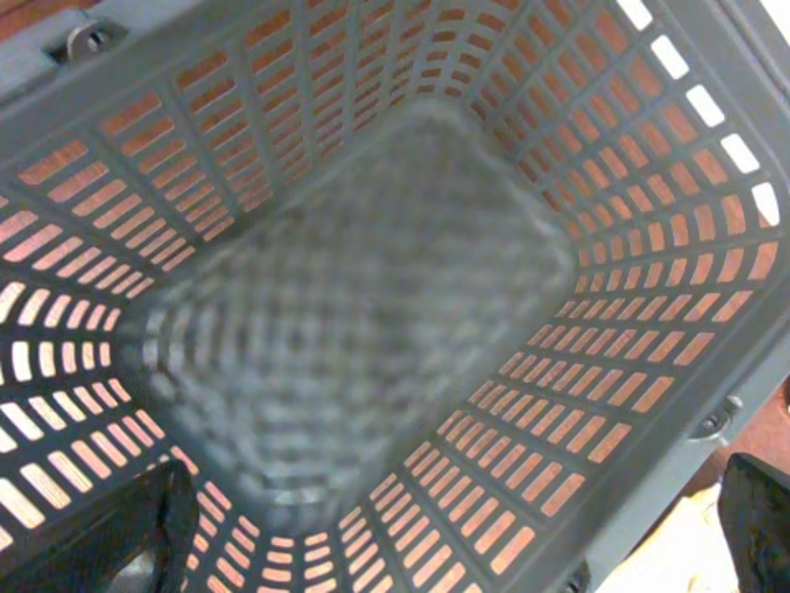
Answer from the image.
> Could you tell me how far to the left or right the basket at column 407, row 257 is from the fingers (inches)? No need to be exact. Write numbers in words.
left by two inches
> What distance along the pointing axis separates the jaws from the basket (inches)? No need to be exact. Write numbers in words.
fourteen inches
